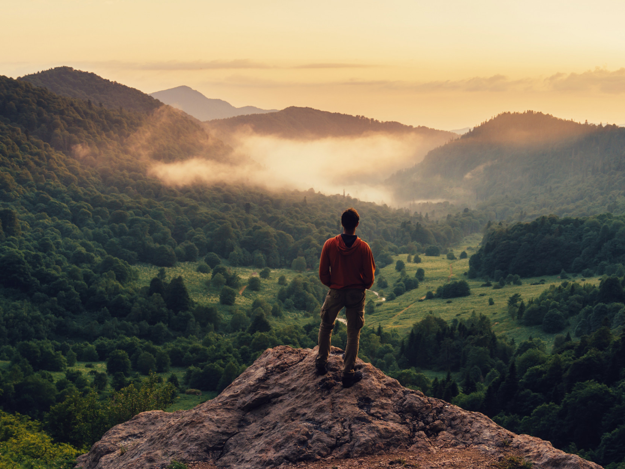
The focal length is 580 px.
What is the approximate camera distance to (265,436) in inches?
626

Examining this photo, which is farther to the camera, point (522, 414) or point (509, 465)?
point (522, 414)

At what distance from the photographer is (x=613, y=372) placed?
74.6m

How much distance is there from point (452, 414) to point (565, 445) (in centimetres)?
5710

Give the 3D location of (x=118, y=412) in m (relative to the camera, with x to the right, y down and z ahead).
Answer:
(-16.86, 15.60, 52.61)

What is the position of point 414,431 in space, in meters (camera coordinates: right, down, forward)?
(2.77, 5.32, 15.59)

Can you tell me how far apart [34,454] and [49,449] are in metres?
1.78

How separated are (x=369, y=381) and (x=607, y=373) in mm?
70379

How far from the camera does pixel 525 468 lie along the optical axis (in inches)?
530

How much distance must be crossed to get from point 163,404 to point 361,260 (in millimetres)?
46720

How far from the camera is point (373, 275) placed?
1518 cm

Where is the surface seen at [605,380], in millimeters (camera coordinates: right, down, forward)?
(38464, 19216, 73810)

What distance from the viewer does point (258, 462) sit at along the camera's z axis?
48.0 ft

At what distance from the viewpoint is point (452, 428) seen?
1590 centimetres

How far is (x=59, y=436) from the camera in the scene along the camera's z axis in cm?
5733

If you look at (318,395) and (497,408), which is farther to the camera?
(497,408)

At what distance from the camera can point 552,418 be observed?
220ft

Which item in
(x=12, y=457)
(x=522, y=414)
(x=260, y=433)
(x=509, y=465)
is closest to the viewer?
(x=509, y=465)

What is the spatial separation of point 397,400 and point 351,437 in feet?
7.17

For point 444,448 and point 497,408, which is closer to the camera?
point 444,448

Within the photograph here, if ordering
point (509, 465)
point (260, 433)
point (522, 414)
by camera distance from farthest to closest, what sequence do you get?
point (522, 414) → point (260, 433) → point (509, 465)

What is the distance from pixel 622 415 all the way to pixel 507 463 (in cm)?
6030

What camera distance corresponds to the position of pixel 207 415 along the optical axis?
17331 millimetres
